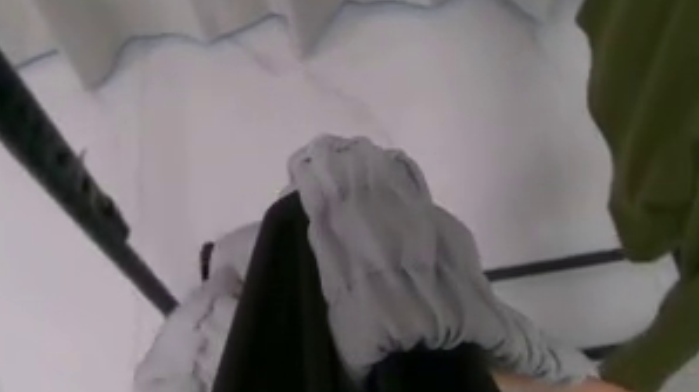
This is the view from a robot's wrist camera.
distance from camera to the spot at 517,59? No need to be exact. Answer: 5 feet.
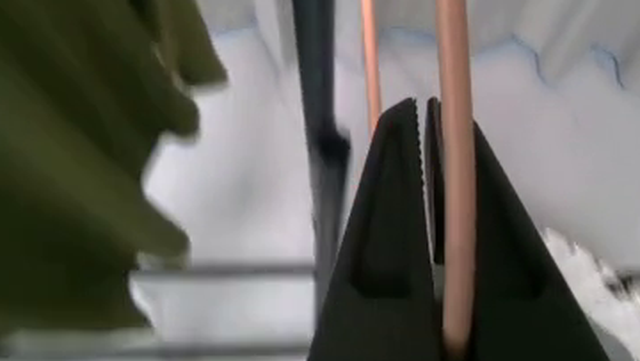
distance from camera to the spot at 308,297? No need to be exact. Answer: 4 feet.
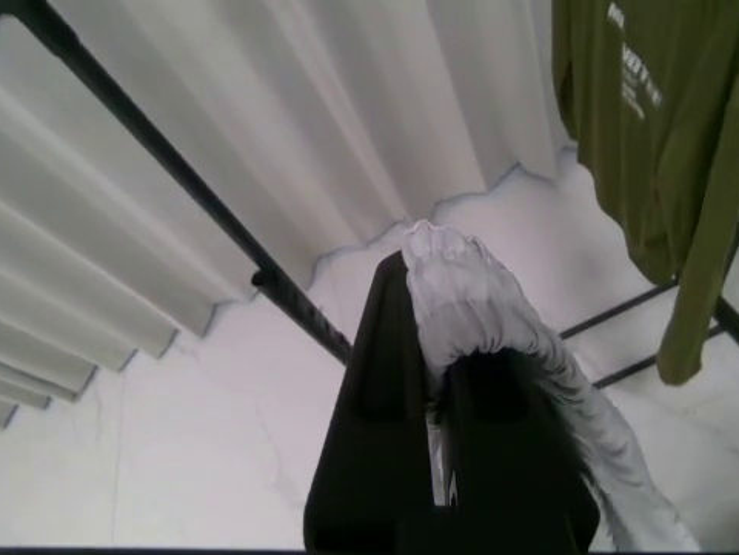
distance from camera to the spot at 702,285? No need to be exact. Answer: 2 feet.
